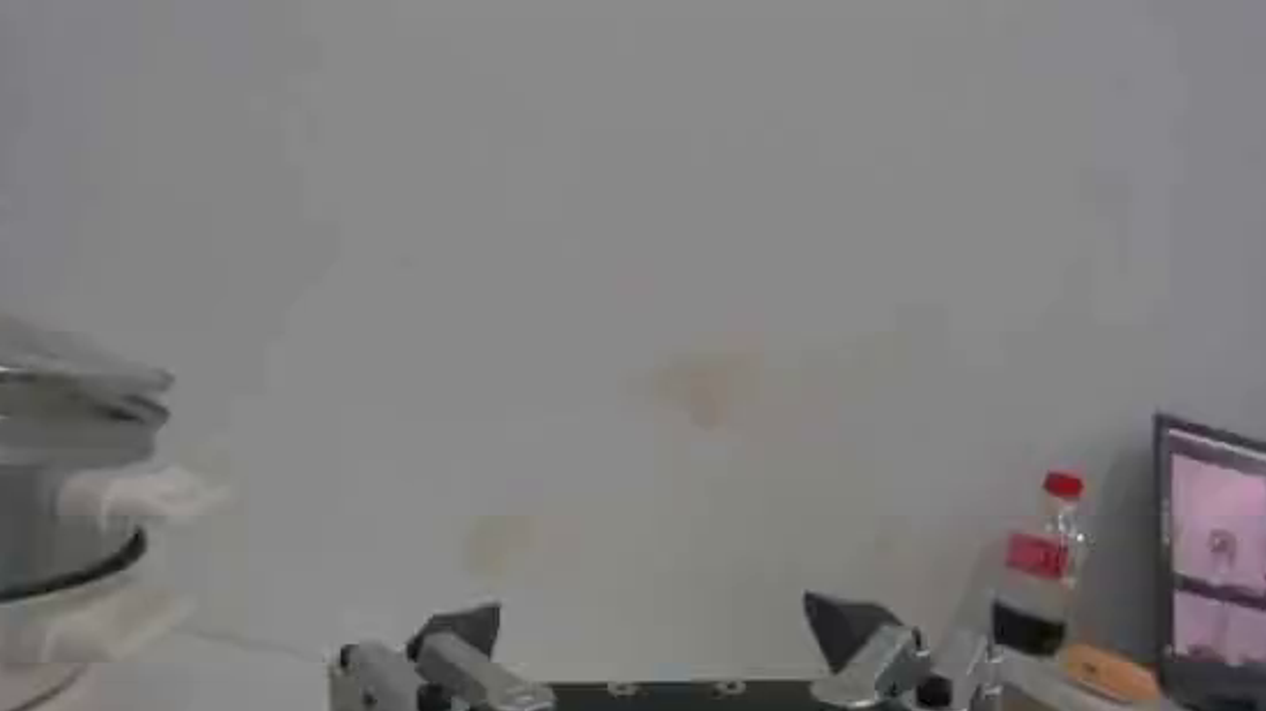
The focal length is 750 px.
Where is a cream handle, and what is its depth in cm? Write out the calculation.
Pixel: (93, 633)
Edges: (10, 662), (183, 598)
Size in pixels = sqrt((183 - 10)^2 + (662 - 598)^2) = 184 px
True size ≈ 8.3 cm
Distance from the camera = focal length * true size / size in pixels = 750 * 8.3 / 184 = 33.8 cm
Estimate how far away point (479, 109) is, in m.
0.67
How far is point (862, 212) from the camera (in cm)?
69.8
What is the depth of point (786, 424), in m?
0.70
